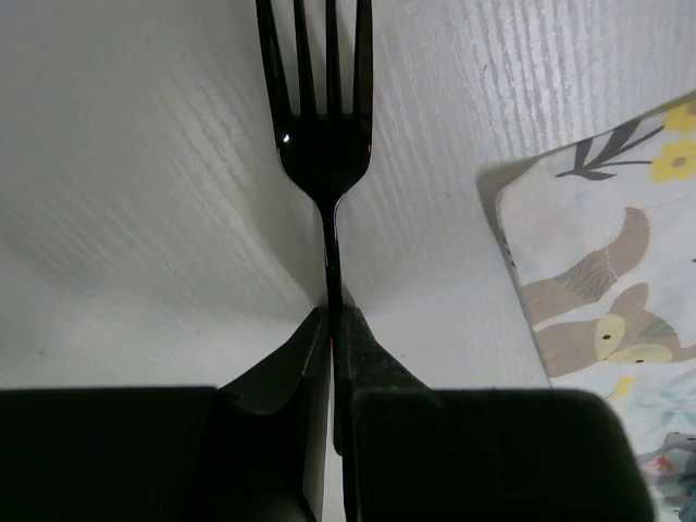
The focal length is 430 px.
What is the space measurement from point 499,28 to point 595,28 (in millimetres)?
21

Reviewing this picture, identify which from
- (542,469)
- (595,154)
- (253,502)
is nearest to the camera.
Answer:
(542,469)

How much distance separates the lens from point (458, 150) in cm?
11.0

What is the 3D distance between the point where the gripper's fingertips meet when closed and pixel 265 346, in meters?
0.031

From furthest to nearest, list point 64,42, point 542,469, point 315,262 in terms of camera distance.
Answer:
point 315,262
point 64,42
point 542,469

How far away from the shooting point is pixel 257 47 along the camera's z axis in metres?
0.092

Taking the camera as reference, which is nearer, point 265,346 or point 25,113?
point 25,113

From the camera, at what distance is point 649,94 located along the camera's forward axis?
0.334 ft

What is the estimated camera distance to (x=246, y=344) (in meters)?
0.158

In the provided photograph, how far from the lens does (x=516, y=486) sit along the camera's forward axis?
0.029 meters

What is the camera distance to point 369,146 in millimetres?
105

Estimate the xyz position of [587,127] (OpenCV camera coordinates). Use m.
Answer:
(0.060, -0.035, 0.107)

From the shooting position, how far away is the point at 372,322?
153 mm

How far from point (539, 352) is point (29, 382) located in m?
0.203

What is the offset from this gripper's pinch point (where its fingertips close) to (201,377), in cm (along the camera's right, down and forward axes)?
(-5.4, 2.8, 2.1)

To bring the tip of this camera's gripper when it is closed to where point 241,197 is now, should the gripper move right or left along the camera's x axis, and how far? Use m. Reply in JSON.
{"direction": "left", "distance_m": 0.024}

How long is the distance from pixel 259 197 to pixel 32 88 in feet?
0.183

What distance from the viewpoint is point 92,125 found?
0.333 ft

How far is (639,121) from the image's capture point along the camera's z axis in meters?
0.106

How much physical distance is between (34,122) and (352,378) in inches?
3.78

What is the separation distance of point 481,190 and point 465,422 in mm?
96

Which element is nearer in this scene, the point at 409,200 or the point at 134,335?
the point at 409,200

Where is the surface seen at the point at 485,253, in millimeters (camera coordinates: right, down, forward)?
(42, -4, 134)

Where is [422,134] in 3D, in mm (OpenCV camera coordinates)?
(18, -33, 107)

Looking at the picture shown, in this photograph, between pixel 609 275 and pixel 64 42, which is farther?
pixel 609 275

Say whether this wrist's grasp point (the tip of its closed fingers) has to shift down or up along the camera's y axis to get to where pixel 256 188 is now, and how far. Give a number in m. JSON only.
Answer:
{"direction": "up", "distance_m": 0.037}

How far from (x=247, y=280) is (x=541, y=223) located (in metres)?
0.092
